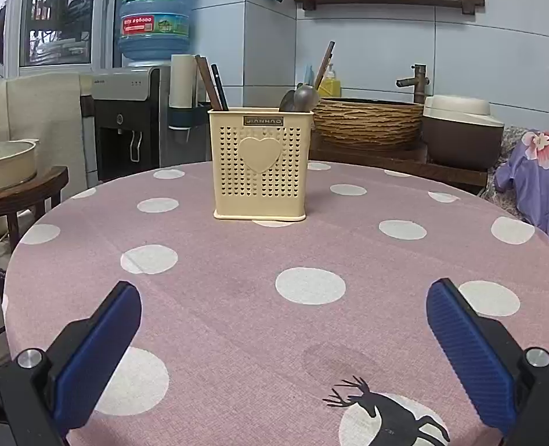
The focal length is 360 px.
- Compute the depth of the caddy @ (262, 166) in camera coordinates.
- Roughly 48.2 cm from the viewpoint.
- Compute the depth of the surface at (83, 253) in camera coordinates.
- Roughly 39.3 cm from the viewpoint.
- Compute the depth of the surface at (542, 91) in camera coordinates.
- Roughly 99.1 cm from the viewpoint.
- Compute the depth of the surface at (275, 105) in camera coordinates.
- Roughly 135.0 cm from the viewpoint.
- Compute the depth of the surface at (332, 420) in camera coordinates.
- Roughly 19.7 cm from the viewpoint.
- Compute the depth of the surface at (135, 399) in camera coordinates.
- Roughly 20.7 cm from the viewpoint.
